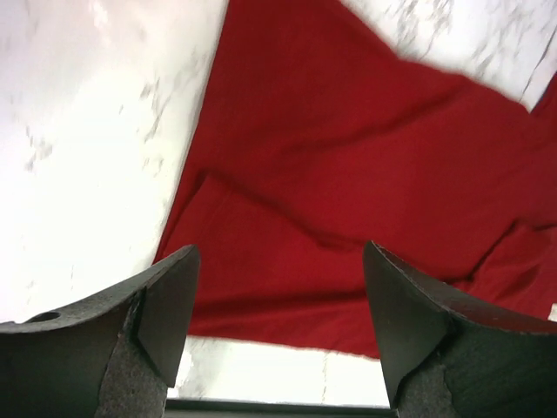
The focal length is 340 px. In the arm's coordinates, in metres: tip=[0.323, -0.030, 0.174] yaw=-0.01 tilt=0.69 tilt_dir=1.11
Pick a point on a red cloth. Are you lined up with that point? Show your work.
Red cloth: pixel (333, 144)
Going straight down, the gripper lands at: (220, 187)
Gap right in the image ≈ 0.106 m
Gap up in the image ≈ 0.033 m
Image right, in the arm's axes = (cos(yaw), sin(yaw)) = (cos(-0.01), sin(-0.01)) = (1.000, -0.010)
Image up, in the arm's axes = (-sin(yaw), cos(yaw)) = (0.010, 1.000)
Move = gap right * image right + gap up * image up = 0.106 * (1.000, -0.010) + 0.033 * (0.010, 1.000) = (0.106, 0.032) m
New position = tip + move = (0.323, -0.030) + (0.106, 0.032) = (0.429, 0.002) m
Distance to move = sqrt(0.106^2 + 0.032^2) = 0.111 m
Lined up (within 0.02 m)? 0.111 >= 0.02, so no
